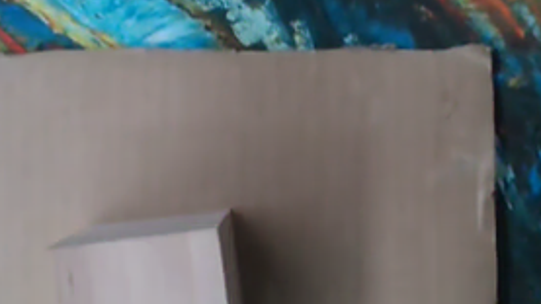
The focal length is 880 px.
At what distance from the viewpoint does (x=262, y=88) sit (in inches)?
13.84

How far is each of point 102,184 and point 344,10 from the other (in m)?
0.120

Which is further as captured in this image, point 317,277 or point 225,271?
point 317,277

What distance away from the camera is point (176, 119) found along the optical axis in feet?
1.157

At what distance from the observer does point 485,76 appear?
349mm

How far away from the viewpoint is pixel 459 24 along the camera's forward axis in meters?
0.351

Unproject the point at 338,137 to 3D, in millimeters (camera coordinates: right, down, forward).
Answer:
(27, -6, 351)

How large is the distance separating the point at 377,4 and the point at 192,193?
0.349ft

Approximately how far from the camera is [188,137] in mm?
353

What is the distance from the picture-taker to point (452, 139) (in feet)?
1.148

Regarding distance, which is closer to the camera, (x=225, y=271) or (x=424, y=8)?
(x=225, y=271)

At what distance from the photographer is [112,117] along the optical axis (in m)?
0.353

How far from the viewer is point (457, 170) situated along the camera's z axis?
350 millimetres

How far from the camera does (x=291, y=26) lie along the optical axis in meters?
0.353

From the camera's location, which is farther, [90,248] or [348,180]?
[348,180]

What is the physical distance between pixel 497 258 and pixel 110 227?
154 millimetres

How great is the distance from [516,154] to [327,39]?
0.089 metres

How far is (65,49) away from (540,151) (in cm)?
19.6

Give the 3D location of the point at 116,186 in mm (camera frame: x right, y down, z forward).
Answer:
(-62, 14, 354)

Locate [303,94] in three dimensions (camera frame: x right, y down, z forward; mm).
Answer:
(13, -23, 351)

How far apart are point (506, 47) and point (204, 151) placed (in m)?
0.127
